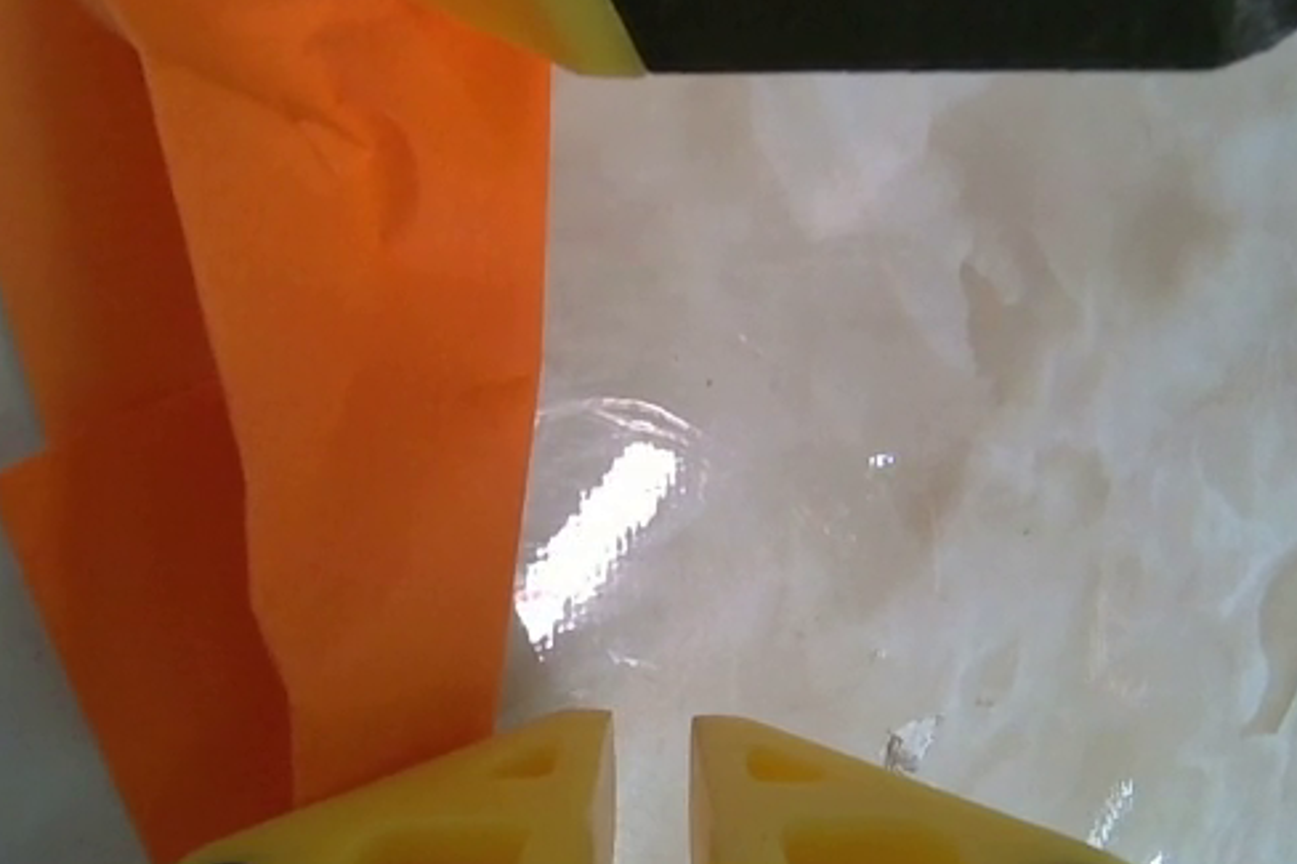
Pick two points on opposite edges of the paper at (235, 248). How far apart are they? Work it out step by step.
Physical size ≈ 4.6 cm
Opposite edges: (6, 300), (548, 179)
Size in the image = √((548 − 6)² + (300 − 179)²) = 555 px
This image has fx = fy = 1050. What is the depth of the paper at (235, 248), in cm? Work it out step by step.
Depth = focal length × physical size / size in the image = 1050 × 4.6 / 555 = 8.7 cm
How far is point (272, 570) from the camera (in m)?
0.084
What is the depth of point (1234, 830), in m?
0.176
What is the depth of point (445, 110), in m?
0.092
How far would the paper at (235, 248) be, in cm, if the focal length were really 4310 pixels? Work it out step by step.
Depth = focal length × physical size / size in the image = 4310 × 4.6 / 555 = 35.7 cm
